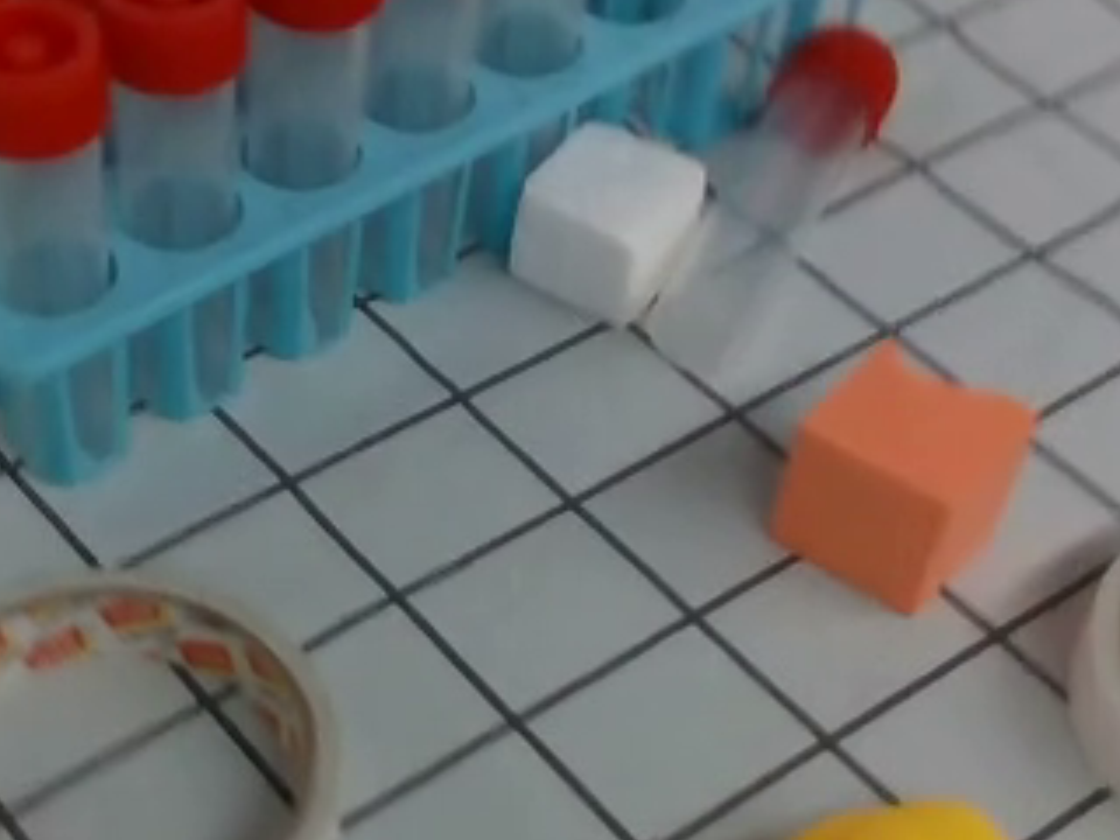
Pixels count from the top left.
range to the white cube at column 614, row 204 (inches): 20
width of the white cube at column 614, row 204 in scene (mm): 43
